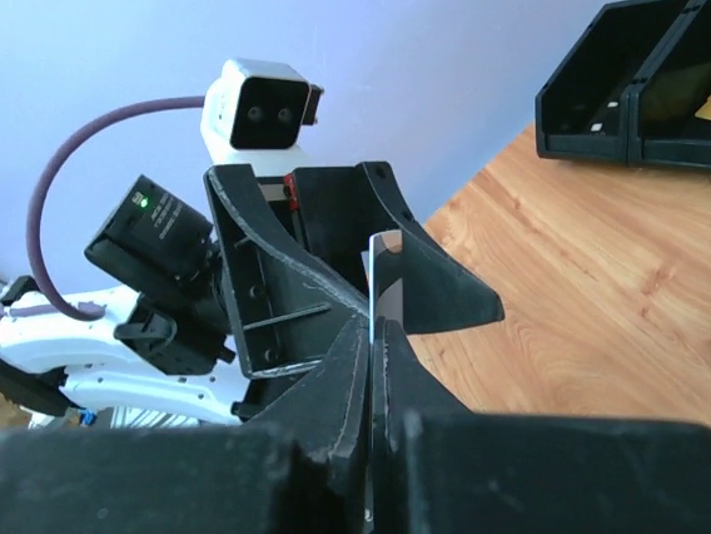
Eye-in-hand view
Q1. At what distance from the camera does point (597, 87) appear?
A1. 60.8 centimeters

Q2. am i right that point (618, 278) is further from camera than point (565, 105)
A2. no

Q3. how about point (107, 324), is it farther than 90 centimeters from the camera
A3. no

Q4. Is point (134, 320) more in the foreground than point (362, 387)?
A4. no

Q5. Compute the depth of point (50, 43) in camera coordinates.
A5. 59.5 centimeters

